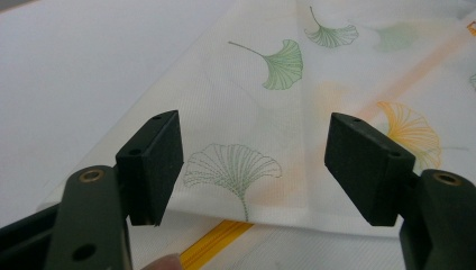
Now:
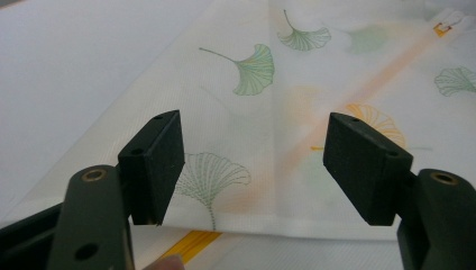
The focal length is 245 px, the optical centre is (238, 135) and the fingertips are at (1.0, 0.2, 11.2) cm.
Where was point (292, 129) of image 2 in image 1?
[322, 124]
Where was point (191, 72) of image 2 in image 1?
[220, 66]
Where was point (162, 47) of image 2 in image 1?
[190, 41]
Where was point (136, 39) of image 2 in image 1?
[163, 34]
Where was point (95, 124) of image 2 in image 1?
[125, 115]
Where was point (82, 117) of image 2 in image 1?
[112, 108]
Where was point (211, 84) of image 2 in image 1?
[240, 78]
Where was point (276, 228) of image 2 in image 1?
[308, 222]
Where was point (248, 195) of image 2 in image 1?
[279, 187]
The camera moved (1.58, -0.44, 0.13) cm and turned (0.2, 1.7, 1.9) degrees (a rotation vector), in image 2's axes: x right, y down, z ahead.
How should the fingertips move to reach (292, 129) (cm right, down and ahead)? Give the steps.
Same point in image 1: (322, 124)
Lens distortion: small
Without the rotation = (322, 124) rotated by (-0.2, -1.7, -1.9) degrees = (314, 122)
Parallax in x = 314 - 292 = 22 px
Pixels from centre = 314 - 238 = 76 px
Depth = (focal length · move right - pixels from centre · move ahead) / parallax = (245 · 1.58 - 76 · 0.13) / 22 = (387.1 - 9.88) / 22 = 377.22 / 22 = 17.1 cm
Right of the camera = (x - centre x) · depth / focal length = (292 - 238) · 17.1 / 245 = 3.8 cm
Down from the camera = (y - centre y) · depth / focal length = (129 - 135) · 17.1 / 245 = -0.4 cm
From the fingertips = (right, down, depth) - fingertips = (3.8, -0.4, 17.1) - (1.0, 0.2, 11.2) = (2.8, -0.6, 5.9) cm
Between the fingers? no
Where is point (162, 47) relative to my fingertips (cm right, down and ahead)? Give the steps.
Same point in image 1: (190, 41)
Lens distortion: small
Without the rotation = (190, 41) rotated by (-0.2, -1.7, -1.9) degrees = (179, 43)
Parallax in x = 179 - 162 = 17 px
Pixels from centre = 179 - 238 = -59 px
Depth = (focal length · move right - pixels from centre · move ahead) / parallax = (245 · 1.58 - (-59) · 0.13) / 17 = (387.1 - (-7.67)) / 17 = 394.77 / 17 = 23.2 cm
Right of the camera = (x - centre x) · depth / focal length = (162 - 238) · 23.2 / 245 = -7.2 cm
Down from the camera = (y - centre y) · depth / focal length = (47 - 135) · 23.2 / 245 = -8.3 cm
From the fingertips = (right, down, depth) - fingertips = (-7.2, -8.3, 23.2) - (1.0, 0.2, 11.2) = (-8.2, -8.5, 12.0) cm
Between the fingers? no
